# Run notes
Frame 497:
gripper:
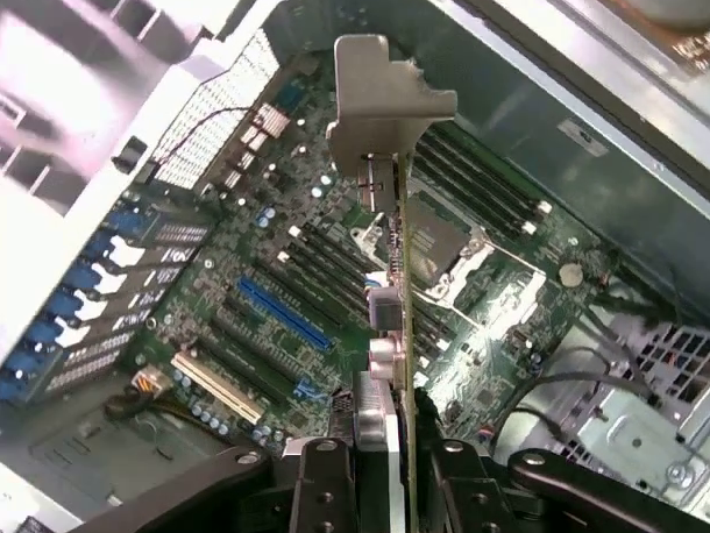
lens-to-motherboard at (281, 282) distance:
37cm
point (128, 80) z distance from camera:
39cm
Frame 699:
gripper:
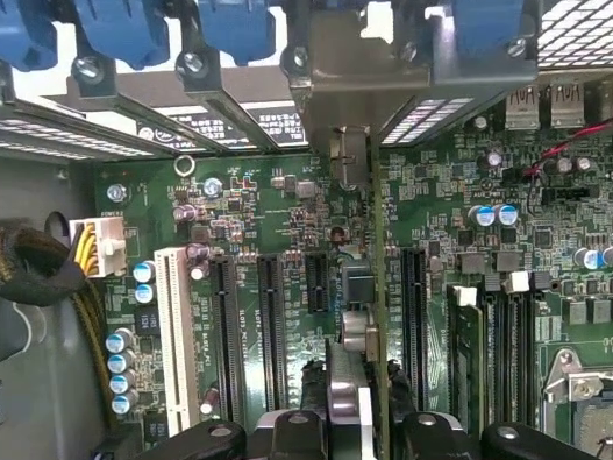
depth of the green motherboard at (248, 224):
20cm
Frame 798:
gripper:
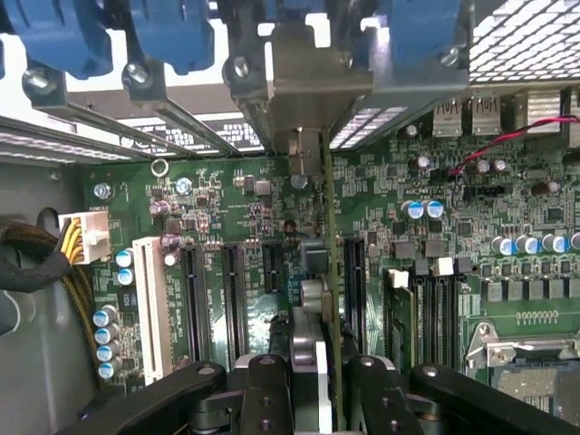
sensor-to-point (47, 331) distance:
16cm
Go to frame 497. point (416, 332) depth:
37cm
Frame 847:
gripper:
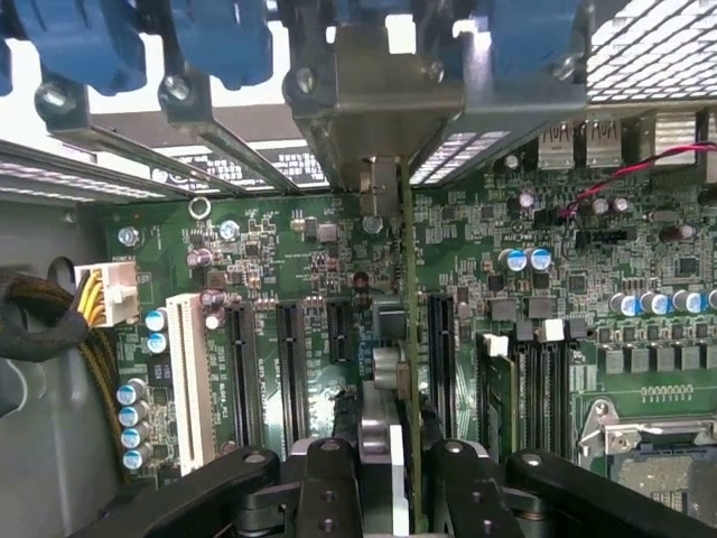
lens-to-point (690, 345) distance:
18cm
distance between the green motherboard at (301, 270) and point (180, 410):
7cm
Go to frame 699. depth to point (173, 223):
20cm
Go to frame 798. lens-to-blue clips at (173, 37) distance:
6cm
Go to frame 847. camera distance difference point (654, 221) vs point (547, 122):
10cm
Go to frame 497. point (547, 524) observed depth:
9cm
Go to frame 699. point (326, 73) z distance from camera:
9cm
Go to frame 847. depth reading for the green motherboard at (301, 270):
18cm
